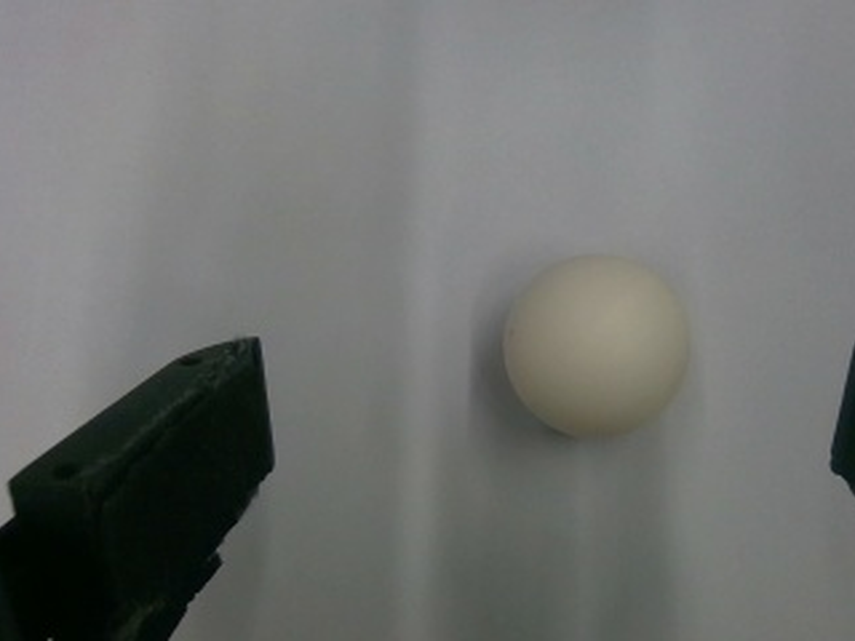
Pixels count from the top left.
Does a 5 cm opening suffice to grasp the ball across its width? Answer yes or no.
yes

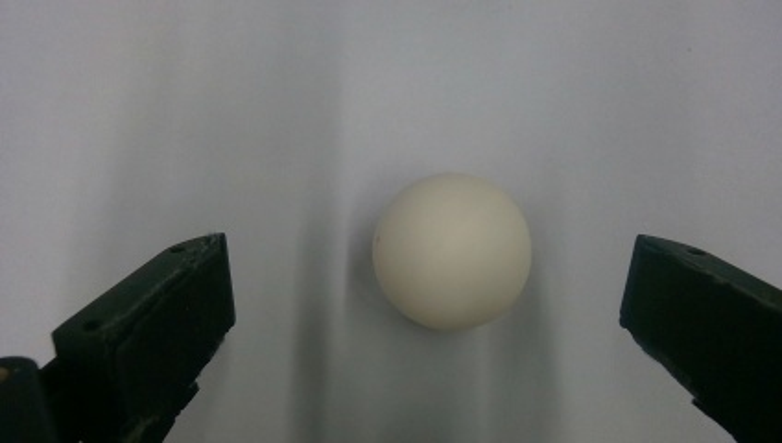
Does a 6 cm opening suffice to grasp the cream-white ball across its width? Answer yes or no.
yes

